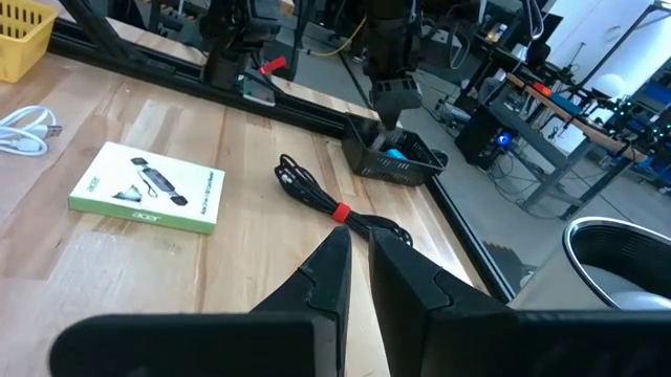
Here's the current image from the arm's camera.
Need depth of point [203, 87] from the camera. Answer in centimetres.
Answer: 49.6
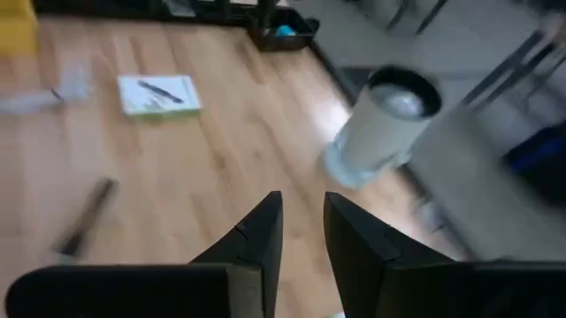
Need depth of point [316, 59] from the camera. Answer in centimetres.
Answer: 72.4
